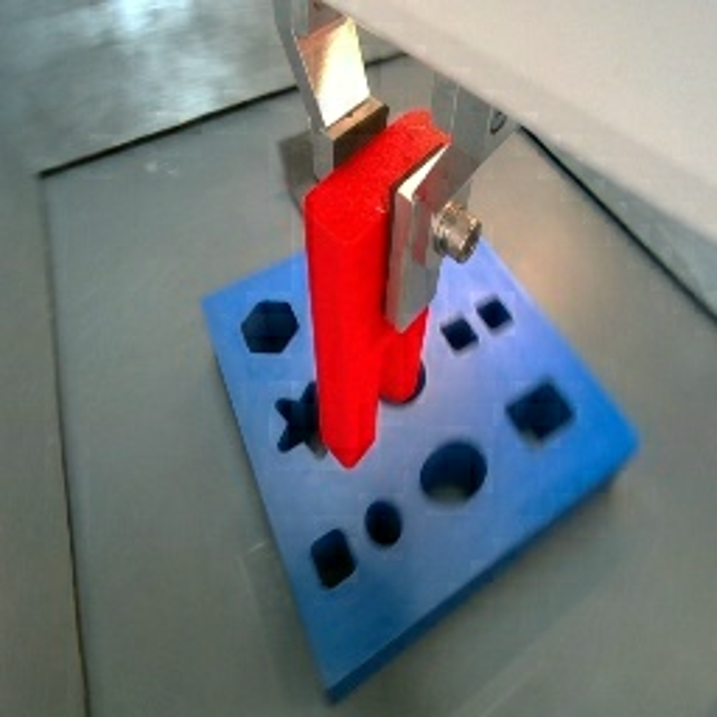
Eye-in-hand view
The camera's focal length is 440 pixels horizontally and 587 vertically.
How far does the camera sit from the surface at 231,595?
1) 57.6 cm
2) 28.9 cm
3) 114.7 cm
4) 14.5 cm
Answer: 2
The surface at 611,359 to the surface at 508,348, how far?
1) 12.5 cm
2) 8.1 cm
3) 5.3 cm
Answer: 1
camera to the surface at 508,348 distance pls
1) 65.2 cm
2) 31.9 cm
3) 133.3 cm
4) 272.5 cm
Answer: 2
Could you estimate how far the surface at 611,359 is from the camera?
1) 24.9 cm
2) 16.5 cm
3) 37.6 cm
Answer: 3
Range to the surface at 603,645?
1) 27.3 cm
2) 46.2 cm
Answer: 1
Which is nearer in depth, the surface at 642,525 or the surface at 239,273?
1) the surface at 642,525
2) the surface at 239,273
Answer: 1
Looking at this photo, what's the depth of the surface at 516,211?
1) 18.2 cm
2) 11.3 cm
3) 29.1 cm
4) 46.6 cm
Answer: 4
